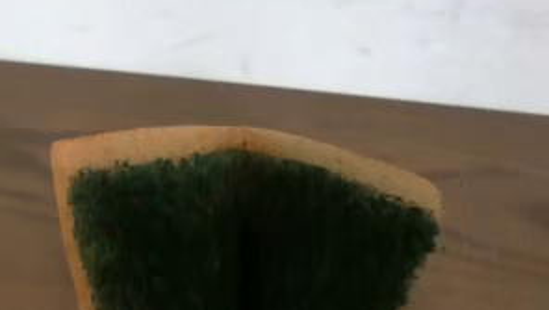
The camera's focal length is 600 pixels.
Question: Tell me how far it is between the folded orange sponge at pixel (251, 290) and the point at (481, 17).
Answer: 15.9 inches

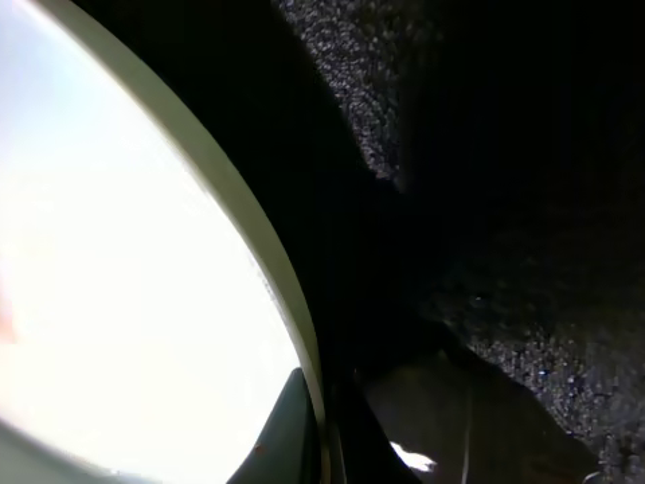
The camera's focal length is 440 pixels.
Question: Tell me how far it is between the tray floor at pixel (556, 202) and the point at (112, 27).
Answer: 3.1 inches

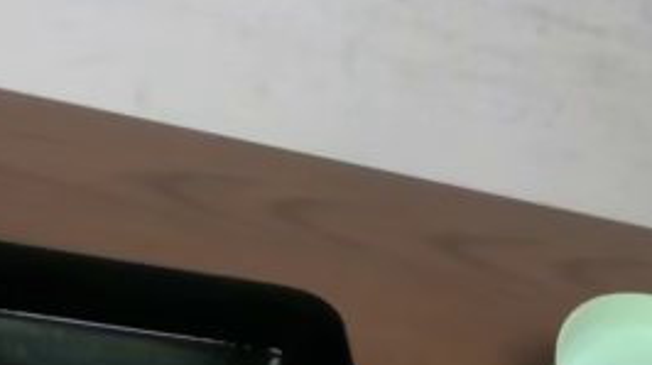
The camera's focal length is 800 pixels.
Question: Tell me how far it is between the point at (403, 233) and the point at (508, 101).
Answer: 5.7 inches

